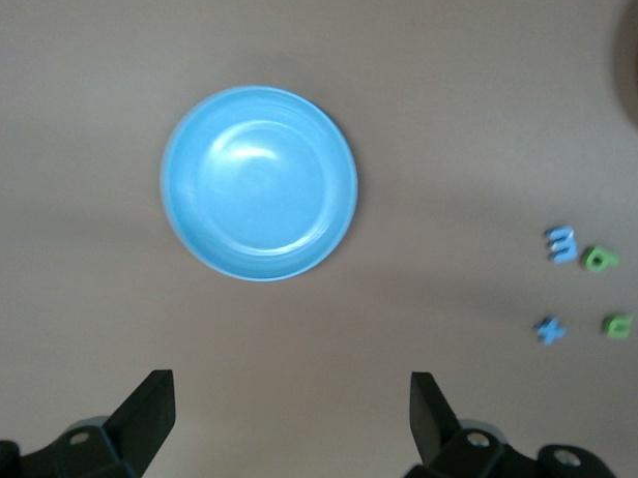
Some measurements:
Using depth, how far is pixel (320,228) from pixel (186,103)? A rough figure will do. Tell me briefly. Looks like 19 cm.
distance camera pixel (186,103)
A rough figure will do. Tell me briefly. About 42 cm from the camera.
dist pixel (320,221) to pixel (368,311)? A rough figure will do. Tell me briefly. 12 cm or so.
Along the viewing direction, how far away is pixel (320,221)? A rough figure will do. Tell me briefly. 43 cm.
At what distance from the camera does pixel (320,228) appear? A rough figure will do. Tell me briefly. Roughly 43 cm from the viewpoint.
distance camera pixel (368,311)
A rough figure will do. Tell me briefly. Close to 46 cm.
